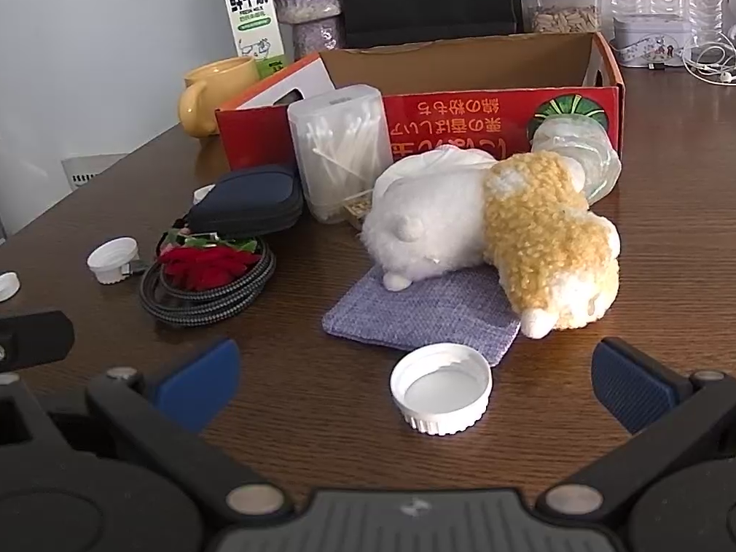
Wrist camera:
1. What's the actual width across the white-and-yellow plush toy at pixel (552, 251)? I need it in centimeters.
5 centimeters
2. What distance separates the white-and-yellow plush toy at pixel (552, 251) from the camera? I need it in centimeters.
23 centimeters
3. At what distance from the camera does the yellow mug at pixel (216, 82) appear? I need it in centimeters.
60 centimeters
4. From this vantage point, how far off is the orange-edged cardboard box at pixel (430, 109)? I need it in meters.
0.39 meters
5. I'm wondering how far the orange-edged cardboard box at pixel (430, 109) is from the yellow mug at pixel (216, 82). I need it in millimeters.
333 millimeters
